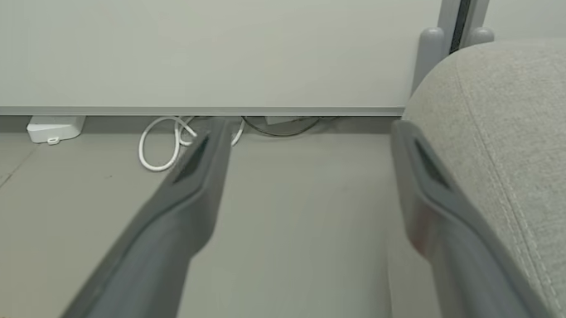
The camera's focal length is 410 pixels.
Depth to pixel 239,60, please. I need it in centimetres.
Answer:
It's roughly 68.9 cm from the lens.
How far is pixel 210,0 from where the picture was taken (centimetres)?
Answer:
62.1 cm.
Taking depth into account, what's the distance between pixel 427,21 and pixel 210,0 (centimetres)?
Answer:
It comes to 34.6 cm.
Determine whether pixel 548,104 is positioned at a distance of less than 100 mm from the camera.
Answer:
Nope
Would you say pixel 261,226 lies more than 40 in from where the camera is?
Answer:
Nope
